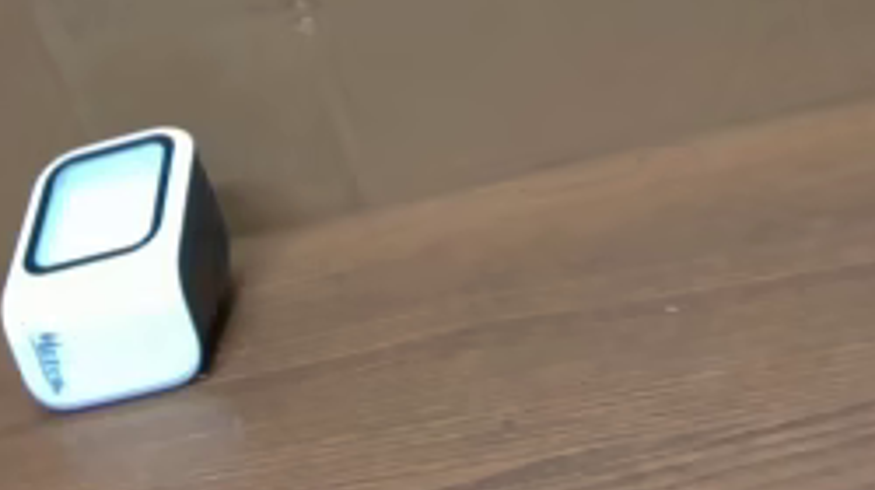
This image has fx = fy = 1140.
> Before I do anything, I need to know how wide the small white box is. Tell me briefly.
The small white box: about 11.1 centimeters.
